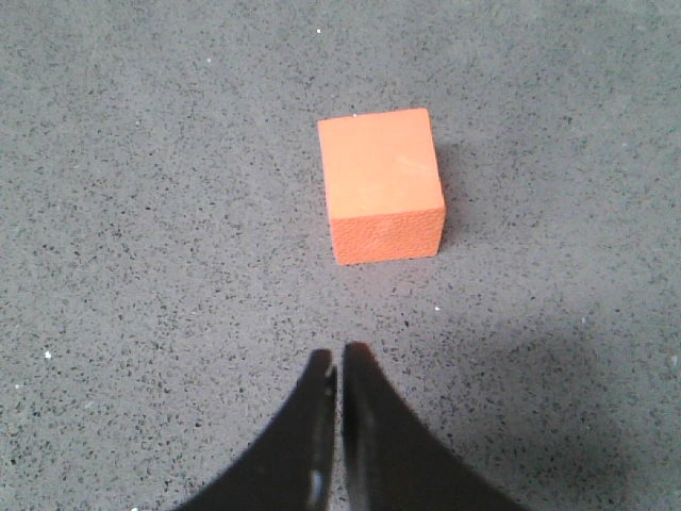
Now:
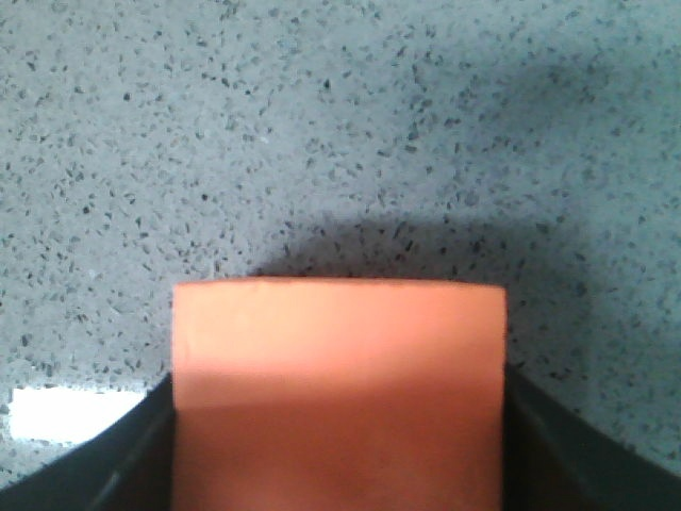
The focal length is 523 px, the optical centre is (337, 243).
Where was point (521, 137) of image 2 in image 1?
[440, 114]
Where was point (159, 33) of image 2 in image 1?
[278, 96]
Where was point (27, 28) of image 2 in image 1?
[221, 100]
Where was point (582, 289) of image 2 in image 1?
[478, 166]
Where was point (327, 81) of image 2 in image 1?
[352, 104]
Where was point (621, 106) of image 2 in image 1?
[481, 99]
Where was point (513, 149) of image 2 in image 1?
[437, 119]
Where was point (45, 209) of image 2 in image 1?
[233, 164]
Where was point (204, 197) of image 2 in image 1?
[303, 152]
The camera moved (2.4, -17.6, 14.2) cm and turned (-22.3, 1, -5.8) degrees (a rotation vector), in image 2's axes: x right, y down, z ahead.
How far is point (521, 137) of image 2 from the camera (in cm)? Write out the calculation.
In image 1: (440, 114)
Lens distortion: small
With the camera's turn undone = (440, 114) rotated by (22.3, -1, 5.8) degrees = (476, -123)
Parallax in y = -123 - 137 = -260 px
Pixels from centre = -123 - 243 = -366 px
Depth = (focal length · move down - pixels from centre · move ahead) / parallax = (523 · (-17.6) - (-366) · 14.2) / (-260) = (-9204.8 - (-5197.2)) / (-260) = -4007.6 / (-260) = 15.4 cm
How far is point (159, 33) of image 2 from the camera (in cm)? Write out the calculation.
In image 1: (278, 96)
Lens distortion: small
With the camera's turn undone = (278, 96) rotated by (22.3, -1, 5.8) degrees = (285, -174)
Parallax in y = -174 - 33 = -207 px
Pixels from centre = -174 - 243 = -417 px
Depth = (focal length · move down - pixels from centre · move ahead) / parallax = (523 · (-17.6) - (-417) · 14.2) / (-207) = (-9204.8 - (-5921.4)) / (-207) = -3283.4 / (-207) = 15.9 cm
